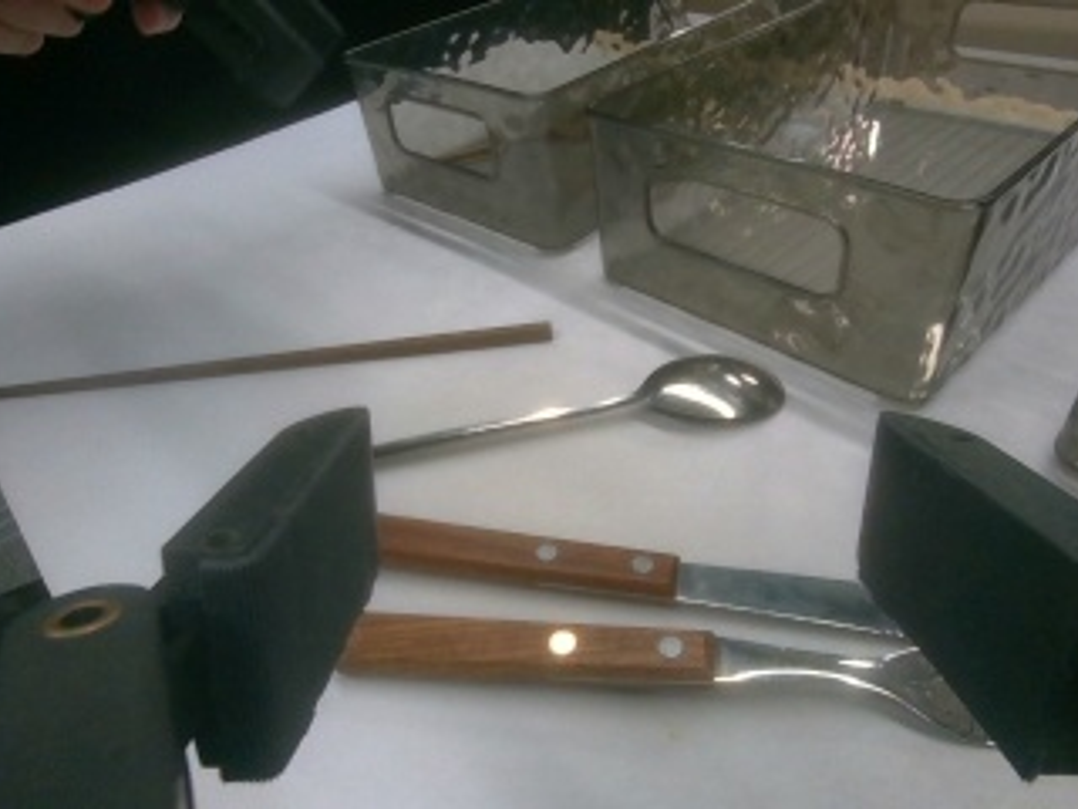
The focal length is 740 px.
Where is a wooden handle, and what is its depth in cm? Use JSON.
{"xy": [402, 645], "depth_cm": 19.0}
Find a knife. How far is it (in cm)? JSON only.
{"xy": [426, 547], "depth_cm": 21.6}
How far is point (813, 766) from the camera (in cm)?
16.7
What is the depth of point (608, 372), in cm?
28.5
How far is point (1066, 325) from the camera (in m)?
0.276
